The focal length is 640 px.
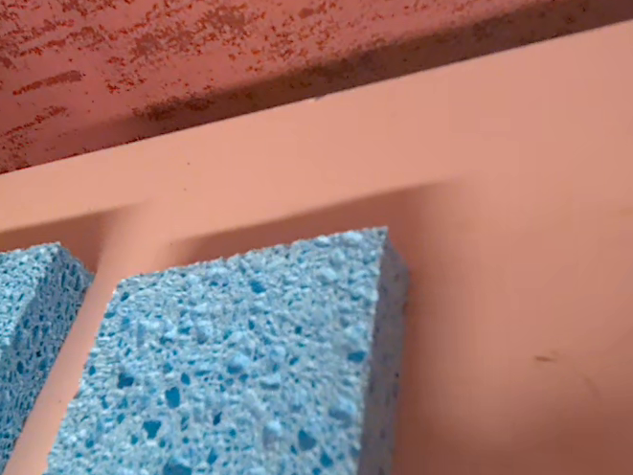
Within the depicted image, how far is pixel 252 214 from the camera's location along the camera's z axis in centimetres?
18.3

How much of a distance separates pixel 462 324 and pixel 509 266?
0.050 ft

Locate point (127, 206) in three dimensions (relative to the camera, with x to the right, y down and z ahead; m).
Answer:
(-0.063, -0.009, 0.214)

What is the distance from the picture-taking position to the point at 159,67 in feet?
1.25

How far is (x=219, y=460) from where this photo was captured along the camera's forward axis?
10.7cm

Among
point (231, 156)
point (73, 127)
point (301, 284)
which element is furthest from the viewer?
point (73, 127)

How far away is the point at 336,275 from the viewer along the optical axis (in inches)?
4.95

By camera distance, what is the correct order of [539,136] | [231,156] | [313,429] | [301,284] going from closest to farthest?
[313,429]
[301,284]
[539,136]
[231,156]

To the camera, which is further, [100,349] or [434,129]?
[434,129]

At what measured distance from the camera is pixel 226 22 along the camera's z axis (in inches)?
13.64

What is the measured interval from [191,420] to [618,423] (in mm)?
73

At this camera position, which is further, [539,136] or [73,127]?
[73,127]

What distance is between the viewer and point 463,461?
11.3 cm

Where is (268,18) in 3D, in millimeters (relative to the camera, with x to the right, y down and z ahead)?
(-25, -102, 339)

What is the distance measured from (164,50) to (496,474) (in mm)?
317

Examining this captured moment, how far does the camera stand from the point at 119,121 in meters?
0.42

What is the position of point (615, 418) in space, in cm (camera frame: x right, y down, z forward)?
(4.9, 2.8, 10.7)

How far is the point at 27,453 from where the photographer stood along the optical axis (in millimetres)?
163

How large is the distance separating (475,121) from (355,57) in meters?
0.19

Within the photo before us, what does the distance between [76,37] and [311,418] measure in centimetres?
33.6

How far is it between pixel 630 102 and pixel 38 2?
32.8 centimetres

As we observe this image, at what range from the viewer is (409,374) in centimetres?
12.9
